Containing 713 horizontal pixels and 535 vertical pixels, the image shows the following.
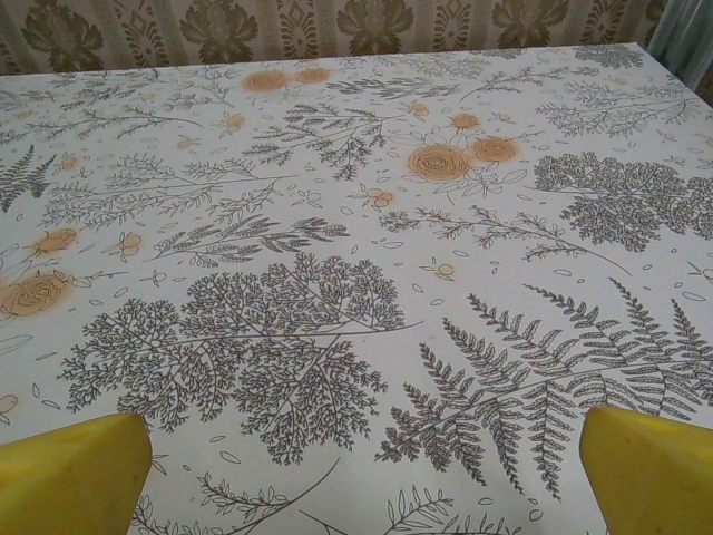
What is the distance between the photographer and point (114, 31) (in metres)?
0.389

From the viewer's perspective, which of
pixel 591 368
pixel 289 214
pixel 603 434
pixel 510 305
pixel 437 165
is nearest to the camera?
pixel 603 434

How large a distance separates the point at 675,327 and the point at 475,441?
11.2 centimetres

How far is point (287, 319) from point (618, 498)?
0.152 metres

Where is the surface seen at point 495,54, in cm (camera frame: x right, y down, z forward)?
(12.4, -19.5, 39.5)

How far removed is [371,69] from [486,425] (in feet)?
1.042

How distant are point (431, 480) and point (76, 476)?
122 mm

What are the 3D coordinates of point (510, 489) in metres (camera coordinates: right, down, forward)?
(0.054, 0.080, 0.155)

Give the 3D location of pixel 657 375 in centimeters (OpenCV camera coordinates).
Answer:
(12.6, 4.6, 18.2)

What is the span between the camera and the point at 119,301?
0.218 m

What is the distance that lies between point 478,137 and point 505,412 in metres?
0.200

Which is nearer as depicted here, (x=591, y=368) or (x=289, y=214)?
(x=591, y=368)

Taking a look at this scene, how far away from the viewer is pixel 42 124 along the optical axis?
0.336 m

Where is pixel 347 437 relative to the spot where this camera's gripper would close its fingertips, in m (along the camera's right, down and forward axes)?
(-0.006, 0.031, 0.076)

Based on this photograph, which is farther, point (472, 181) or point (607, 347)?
point (472, 181)

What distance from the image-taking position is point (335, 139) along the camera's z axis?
0.308m

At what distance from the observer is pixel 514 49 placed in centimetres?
39.9

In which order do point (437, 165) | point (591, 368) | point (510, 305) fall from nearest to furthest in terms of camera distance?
point (591, 368) → point (510, 305) → point (437, 165)

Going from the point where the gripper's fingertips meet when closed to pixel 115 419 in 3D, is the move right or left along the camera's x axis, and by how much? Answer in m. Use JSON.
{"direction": "left", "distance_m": 0.049}

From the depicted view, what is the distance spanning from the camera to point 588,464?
0.302 feet

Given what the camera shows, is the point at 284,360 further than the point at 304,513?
Yes

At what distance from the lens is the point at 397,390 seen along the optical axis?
0.181 meters

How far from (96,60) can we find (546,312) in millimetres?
448

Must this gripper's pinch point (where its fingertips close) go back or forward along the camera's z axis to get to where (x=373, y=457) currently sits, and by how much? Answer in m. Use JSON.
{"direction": "forward", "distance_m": 0.071}

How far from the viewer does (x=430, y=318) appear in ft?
0.673

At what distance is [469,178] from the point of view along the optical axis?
274mm

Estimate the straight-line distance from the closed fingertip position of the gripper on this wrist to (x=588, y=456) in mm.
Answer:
48
